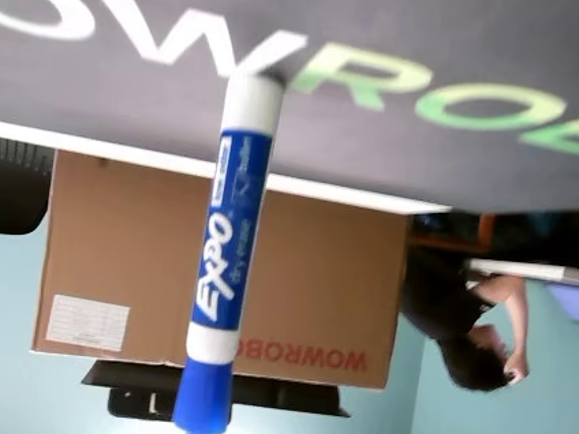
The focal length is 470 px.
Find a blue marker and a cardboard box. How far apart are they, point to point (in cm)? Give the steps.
Blue marker: pixel (253, 97), depth: about 14.5 cm
Cardboard box: pixel (126, 223), depth: about 50.9 cm
Difference across the image: about 11.6 cm
Depth difference = 50.9 - 14.5 = 36.4 cm
Total distance = sqrt(difference across the image^2 + depth difference^2) = sqrt(11.6^2 + 36.4^2) = 38.2 cm
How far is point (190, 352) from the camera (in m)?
0.152
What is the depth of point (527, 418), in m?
2.137
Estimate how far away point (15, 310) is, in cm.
271.6
